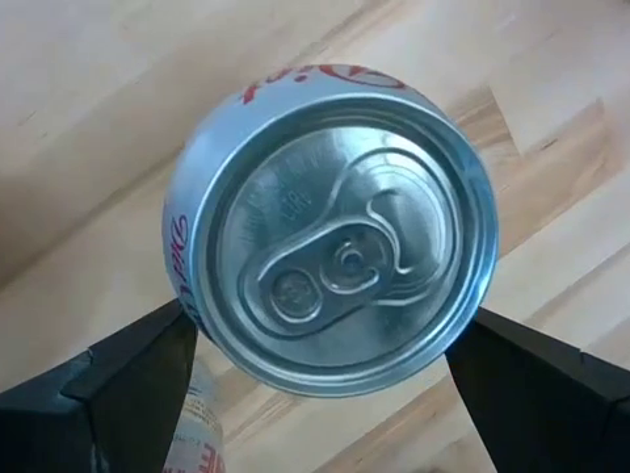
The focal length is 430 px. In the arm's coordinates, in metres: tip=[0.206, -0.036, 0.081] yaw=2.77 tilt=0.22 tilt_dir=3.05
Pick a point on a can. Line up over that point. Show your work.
Can: pixel (328, 224)
Going straight down, the gripper lands at: (321, 314)
Gap right in the picture ≈ -0.005 m
Gap up in the picture ≈ 0.030 m
Picture right, in the arm's axes = (cos(yaw), sin(yaw)) = (cos(2.77), sin(2.77)) = (-0.932, 0.363)
Picture up, in the arm's axes = (-sin(yaw), cos(yaw)) = (-0.363, -0.932)
Move = gap right × picture right + gap up × picture up = -0.005 × (-0.932, 0.363) + 0.030 × (-0.363, -0.932) = (-0.006, -0.030) m
New position = tip + move = (0.206, -0.036) + (-0.006, -0.030) = (0.200, -0.066) m
Length of the move = √((-0.006)² + (-0.030)²) = 0.031 m
Already lined up (within 0.02 m)? 0.031 ≥ 0.02, so no
